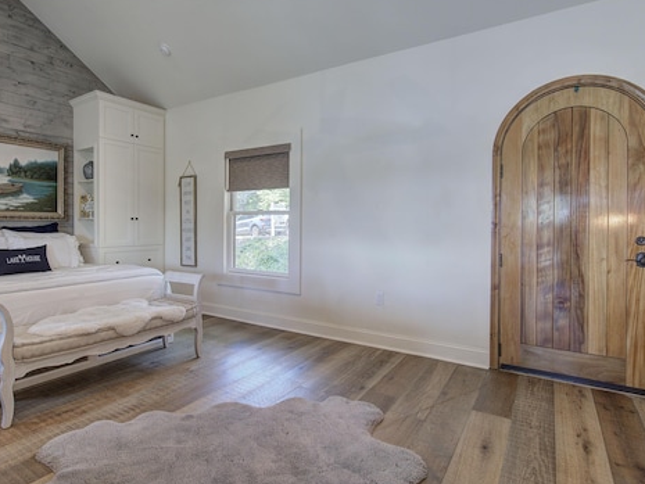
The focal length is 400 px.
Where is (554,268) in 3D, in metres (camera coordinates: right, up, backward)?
(1.68, -0.19, -2.97)

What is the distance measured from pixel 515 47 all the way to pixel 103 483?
147 inches

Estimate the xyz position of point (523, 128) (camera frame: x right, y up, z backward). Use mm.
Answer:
(1512, 864, -3025)

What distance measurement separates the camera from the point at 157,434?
2.06 m

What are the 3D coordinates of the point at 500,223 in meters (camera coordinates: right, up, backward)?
(1.37, 0.15, -3.12)

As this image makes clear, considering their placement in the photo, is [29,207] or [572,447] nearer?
[572,447]

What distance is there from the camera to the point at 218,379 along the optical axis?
113 inches

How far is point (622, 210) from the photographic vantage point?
275cm

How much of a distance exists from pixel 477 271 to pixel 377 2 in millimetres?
2271

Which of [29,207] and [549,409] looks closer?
[549,409]

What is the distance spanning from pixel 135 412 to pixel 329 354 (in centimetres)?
162

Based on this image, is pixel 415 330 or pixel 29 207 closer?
pixel 415 330

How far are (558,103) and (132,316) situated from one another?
3432mm

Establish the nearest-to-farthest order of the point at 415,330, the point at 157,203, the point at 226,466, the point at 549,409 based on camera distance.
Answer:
the point at 226,466
the point at 549,409
the point at 415,330
the point at 157,203

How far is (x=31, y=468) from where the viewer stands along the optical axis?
1806mm

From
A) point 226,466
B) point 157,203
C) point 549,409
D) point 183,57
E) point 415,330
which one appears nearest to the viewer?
point 226,466

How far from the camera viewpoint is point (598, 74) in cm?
278

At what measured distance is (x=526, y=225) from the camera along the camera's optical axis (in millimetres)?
3056

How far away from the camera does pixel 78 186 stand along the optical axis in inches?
186

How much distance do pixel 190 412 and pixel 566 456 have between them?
6.57 feet

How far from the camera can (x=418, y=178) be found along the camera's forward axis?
3417 mm

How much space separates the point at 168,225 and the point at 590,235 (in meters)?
4.57

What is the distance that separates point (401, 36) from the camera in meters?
3.32
